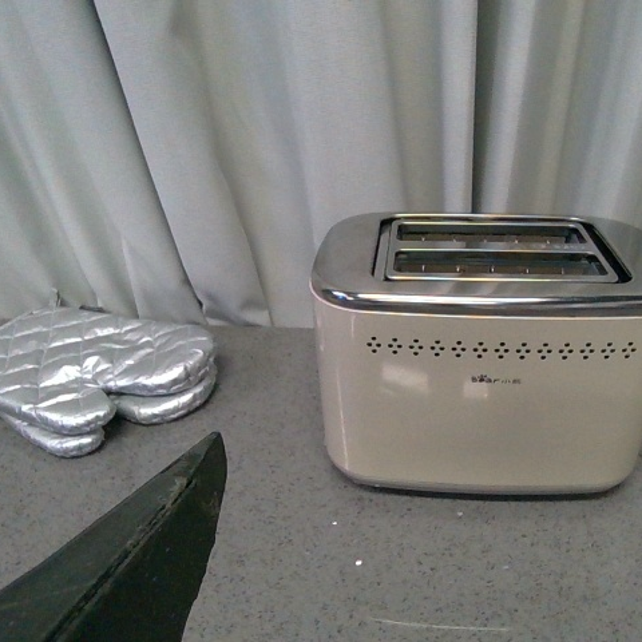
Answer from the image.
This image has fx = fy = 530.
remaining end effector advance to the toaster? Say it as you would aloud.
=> Twenty-one centimetres.
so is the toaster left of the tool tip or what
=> Nope.
